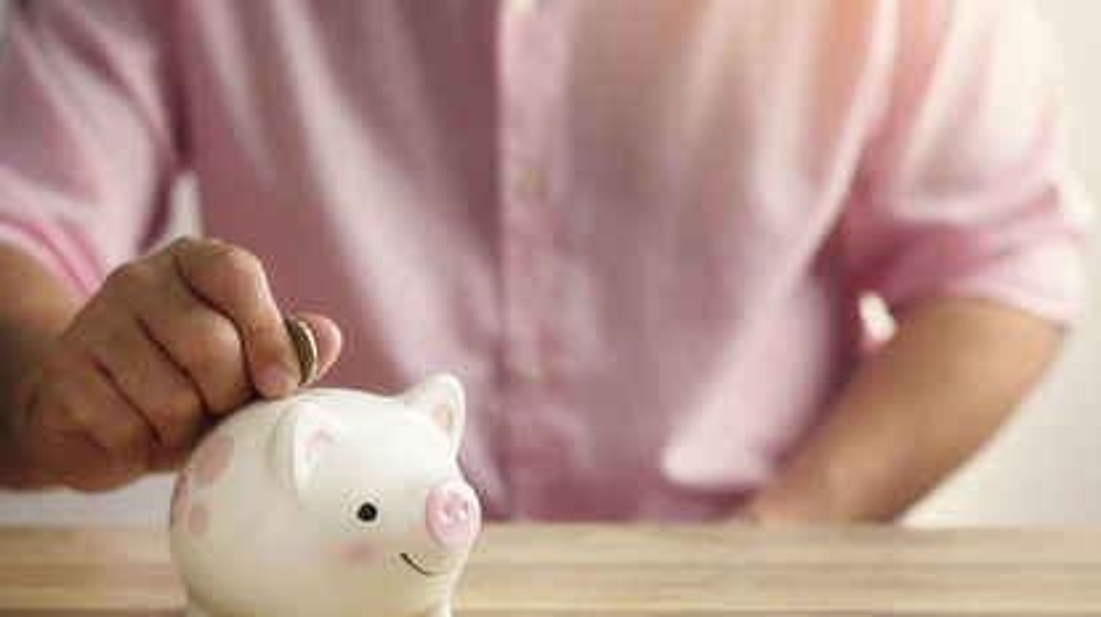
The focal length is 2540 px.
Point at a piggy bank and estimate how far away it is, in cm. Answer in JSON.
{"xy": [325, 519], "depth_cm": 89.4}
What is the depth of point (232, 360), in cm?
91.6
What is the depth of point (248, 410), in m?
0.924
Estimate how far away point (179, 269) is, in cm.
92.0
